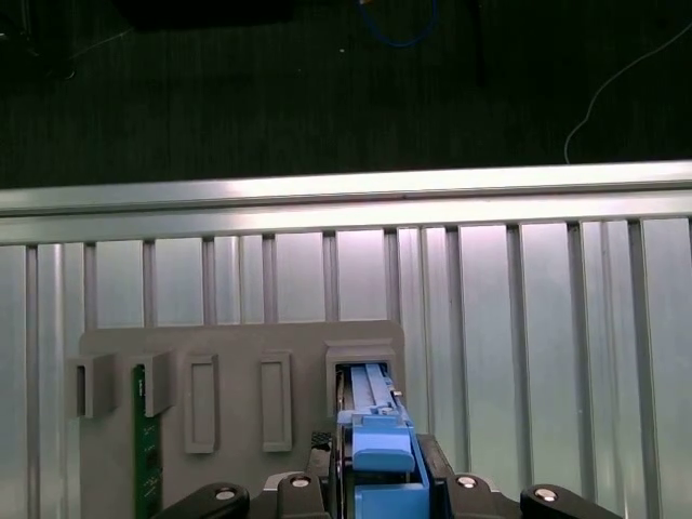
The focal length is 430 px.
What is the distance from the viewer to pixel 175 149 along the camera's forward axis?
3.673 ft

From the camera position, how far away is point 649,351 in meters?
0.274

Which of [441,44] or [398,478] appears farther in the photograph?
[441,44]

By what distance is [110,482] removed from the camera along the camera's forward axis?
26.6 centimetres

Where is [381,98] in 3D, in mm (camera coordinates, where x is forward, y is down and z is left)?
(1120, -436, -91)

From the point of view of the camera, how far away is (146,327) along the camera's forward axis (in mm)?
270

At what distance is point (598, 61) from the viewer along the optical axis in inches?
44.11

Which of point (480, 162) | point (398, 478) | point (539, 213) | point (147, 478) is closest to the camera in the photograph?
point (398, 478)

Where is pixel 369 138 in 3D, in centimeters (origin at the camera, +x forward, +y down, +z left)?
(111.7, -32.9, -6.0)

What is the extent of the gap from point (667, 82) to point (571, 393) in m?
1.236

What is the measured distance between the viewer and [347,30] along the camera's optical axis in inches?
44.34

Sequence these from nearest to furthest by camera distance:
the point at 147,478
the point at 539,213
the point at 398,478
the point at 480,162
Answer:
1. the point at 398,478
2. the point at 147,478
3. the point at 539,213
4. the point at 480,162

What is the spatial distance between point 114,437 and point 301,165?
3.039ft

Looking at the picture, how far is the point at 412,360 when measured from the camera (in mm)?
275

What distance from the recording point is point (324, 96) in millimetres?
1121

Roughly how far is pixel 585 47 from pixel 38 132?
4.817 ft

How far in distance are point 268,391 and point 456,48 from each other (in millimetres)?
1133

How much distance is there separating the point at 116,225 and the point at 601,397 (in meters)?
0.335

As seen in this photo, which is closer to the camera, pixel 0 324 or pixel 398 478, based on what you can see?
pixel 398 478

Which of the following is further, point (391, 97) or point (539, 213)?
point (391, 97)

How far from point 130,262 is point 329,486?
22.5 centimetres

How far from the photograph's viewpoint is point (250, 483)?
261 mm

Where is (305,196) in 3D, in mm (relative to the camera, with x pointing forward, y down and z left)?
(276, -44, 26)
